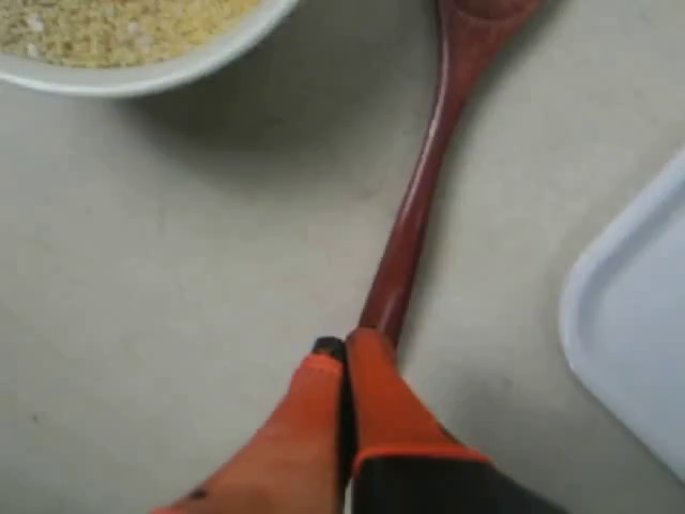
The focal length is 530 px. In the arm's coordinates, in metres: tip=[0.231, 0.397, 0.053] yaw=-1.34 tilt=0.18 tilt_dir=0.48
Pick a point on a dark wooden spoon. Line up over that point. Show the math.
Dark wooden spoon: pixel (476, 27)
Where the gripper would land: (351, 298)
Gap right in the image ≈ 0.035 m
Gap up in the image ≈ 0.089 m
Image right, in the arm's axes = (cos(yaw), sin(yaw)) = (cos(-1.34), sin(-1.34)) = (0.229, -0.973)
Image up, in the arm's axes = (-sin(yaw), cos(yaw)) = (0.973, 0.229)
Move = gap right × image right + gap up × image up = 0.035 × (0.229, -0.973) + 0.089 × (0.973, 0.229) = (0.095, -0.014) m
New position = tip + move = (0.231, 0.397) + (0.095, -0.014) = (0.326, 0.383) m
Distance to move = √(0.095² + (-0.014)²) = 0.096 m
Lined up before the move (within 0.02 m)? 0.096 ≥ 0.02, so no
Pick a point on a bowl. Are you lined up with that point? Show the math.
Bowl: pixel (136, 80)
Where the gripper would land: (351, 298)
Gap right in the image ≈ -0.051 m
Gap up in the image ≈ 0.066 m
Image right, in the arm's axes = (cos(yaw), sin(yaw)) = (cos(-1.34), sin(-1.34)) = (0.229, -0.973)
Image up, in the arm's axes = (-sin(yaw), cos(yaw)) = (0.973, 0.229)
Move = gap right × image right + gap up × image up = -0.051 × (0.229, -0.973) + 0.066 × (0.973, 0.229) = (0.053, 0.065) m
New position = tip + move = (0.231, 0.397) + (0.053, 0.065) = (0.284, 0.462) m
Distance to move = √(0.053² + 0.065²) = 0.084 m
Lined up (within 0.02 m)? 0.084 ≥ 0.02, so no
